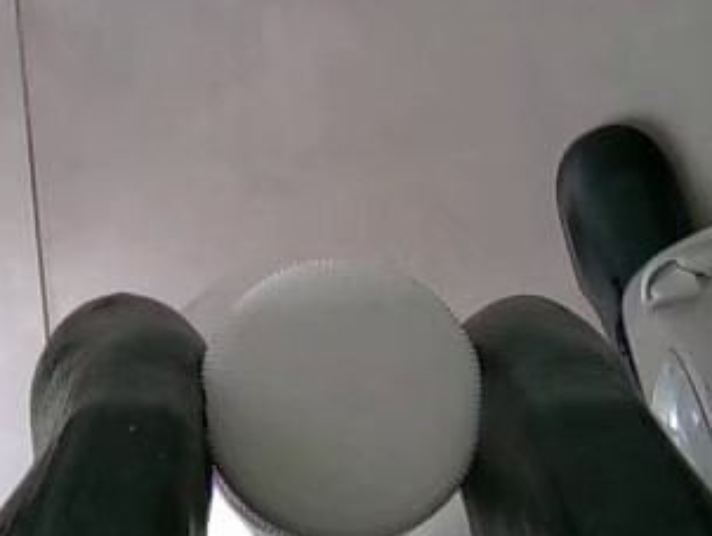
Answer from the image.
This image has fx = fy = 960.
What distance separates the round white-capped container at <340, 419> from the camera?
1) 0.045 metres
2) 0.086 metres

2) 0.086 metres

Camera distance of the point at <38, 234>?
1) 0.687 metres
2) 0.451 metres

1) 0.687 metres

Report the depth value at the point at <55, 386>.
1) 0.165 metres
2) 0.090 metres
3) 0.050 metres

2) 0.090 metres

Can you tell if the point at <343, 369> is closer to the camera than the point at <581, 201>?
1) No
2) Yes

2) Yes

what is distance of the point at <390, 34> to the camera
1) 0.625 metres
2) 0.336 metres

1) 0.625 metres

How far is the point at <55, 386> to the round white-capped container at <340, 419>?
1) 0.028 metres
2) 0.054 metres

1) 0.028 metres

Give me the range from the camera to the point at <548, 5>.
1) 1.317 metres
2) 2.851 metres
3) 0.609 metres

3) 0.609 metres

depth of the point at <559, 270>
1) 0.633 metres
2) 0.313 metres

1) 0.633 metres

